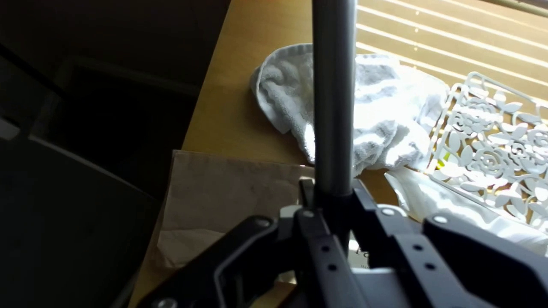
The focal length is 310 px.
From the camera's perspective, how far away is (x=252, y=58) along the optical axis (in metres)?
0.405

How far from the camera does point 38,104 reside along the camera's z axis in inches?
39.99

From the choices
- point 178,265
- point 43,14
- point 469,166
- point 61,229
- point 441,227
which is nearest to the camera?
point 441,227

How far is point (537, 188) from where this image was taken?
1.170ft

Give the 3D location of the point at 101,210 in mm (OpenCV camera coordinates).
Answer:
(-335, 104, 604)

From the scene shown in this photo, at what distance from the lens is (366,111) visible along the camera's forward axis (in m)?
0.346

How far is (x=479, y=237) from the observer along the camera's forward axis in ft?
0.348

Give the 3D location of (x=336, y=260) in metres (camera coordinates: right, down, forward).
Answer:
(0.017, 0.030, 0.090)

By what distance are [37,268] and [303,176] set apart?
0.541 m

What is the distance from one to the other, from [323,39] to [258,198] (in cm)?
25.5

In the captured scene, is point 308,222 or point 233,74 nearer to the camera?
point 308,222

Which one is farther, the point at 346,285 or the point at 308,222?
the point at 308,222

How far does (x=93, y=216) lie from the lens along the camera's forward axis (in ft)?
1.968

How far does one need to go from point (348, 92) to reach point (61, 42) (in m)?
1.195

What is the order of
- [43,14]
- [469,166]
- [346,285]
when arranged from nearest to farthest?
[346,285] → [469,166] → [43,14]

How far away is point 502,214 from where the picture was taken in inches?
13.54

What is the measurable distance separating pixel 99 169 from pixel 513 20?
765 mm

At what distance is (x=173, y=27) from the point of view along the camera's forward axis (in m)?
0.817

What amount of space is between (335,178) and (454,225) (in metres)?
0.051

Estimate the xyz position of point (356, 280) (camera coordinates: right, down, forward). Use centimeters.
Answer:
(2.0, 3.1, 7.9)

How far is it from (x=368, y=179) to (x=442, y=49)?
221 millimetres

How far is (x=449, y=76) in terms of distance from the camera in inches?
16.55

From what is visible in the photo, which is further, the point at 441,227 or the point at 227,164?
the point at 227,164
